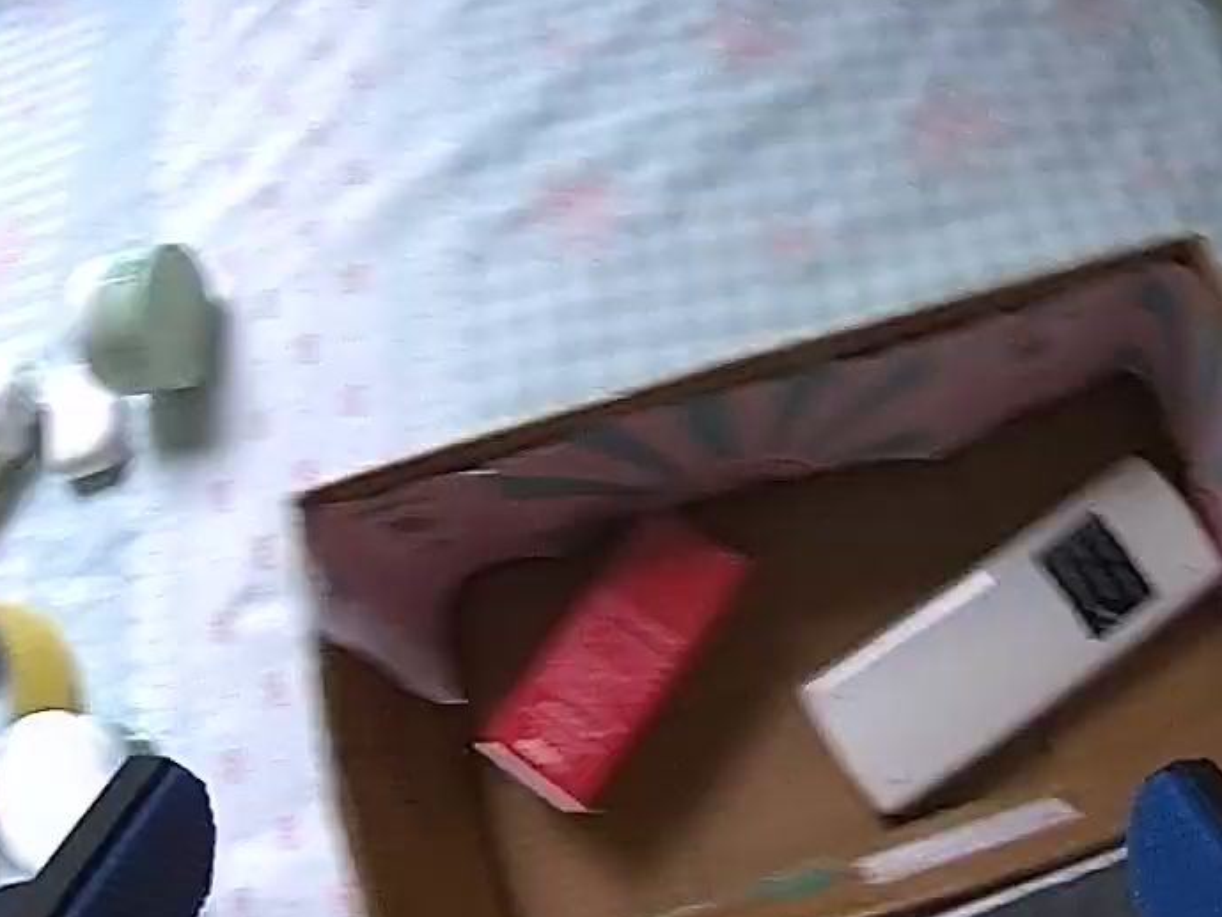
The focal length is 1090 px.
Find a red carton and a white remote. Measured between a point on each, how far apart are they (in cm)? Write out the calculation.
Red carton: at (616, 660), depth ≈ 37.6 cm
White remote: at (1015, 660), depth ≈ 37.1 cm
Gap in the image plane ≈ 14.3 cm
Depth gap = 37.6 − 37.1 = 0.5 cm
Distance = √(gap in the image plane² + depth gap²) = √(14.3² + 0.5²) = 14.3 cm
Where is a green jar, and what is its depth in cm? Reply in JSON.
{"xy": [151, 314], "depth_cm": 44.8}
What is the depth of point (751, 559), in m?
0.419
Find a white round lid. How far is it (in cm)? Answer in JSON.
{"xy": [45, 786], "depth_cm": 39.0}
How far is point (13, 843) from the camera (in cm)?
38.3
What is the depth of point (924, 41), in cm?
48.5
